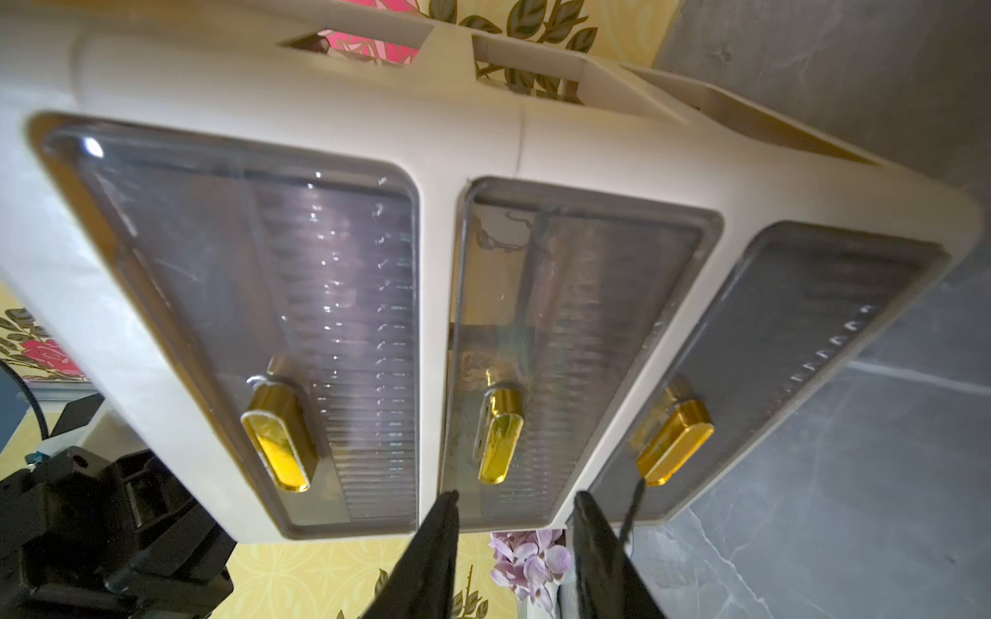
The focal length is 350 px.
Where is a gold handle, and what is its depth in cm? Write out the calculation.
Position in the image: (273, 422)
Edges: (255, 447), (305, 427)
Apparent size = sqrt((305 - 255)^2 + (447 - 427)^2) = 54 px
Real size ≈ 1.6 cm
Depth = focal length * real size / apparent size = 350 * 1.6 / 54 = 10.4 cm
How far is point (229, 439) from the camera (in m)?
0.114
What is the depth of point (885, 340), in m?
0.126
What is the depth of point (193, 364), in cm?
9.4
